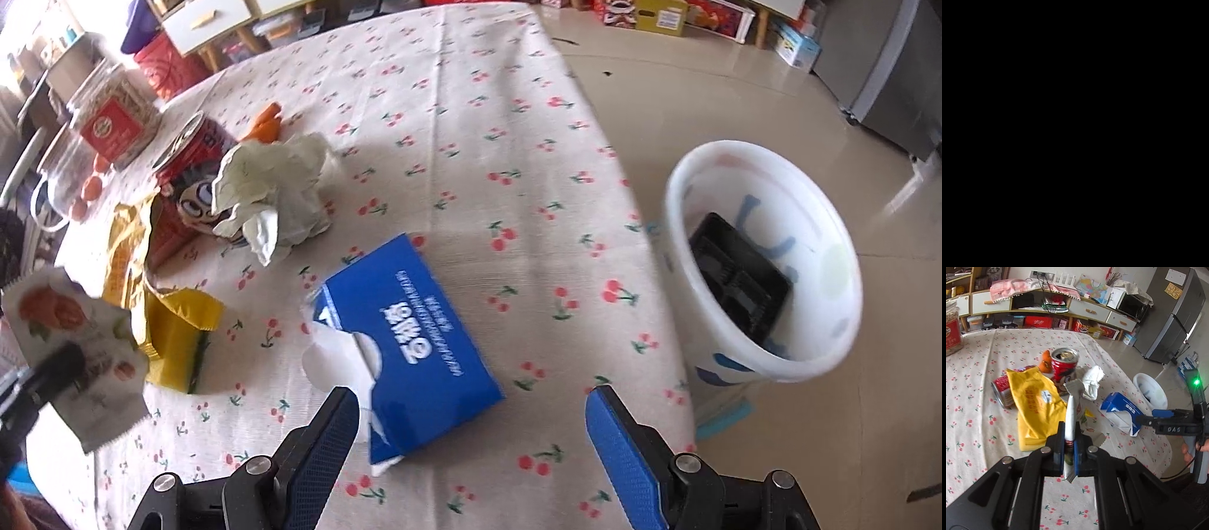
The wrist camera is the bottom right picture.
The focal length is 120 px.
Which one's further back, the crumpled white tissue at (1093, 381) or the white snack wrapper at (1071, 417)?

The crumpled white tissue

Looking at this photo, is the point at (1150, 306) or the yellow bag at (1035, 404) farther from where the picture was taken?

The point at (1150, 306)

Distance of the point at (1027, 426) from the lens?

Approximately 14.4cm

